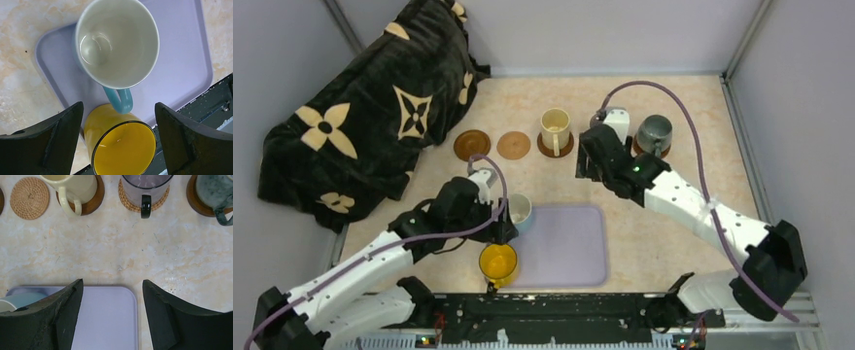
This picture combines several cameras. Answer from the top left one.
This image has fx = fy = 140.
1. How far the fingers are from the yellow cup near (120, 145)?
12.0 centimeters.
2. What is the fingertip distance to the lavender tray near (182, 66)?
20.5 centimeters.
3. whats the distance gripper tips -> the light-blue handle near (125, 103)
0.7 centimeters.
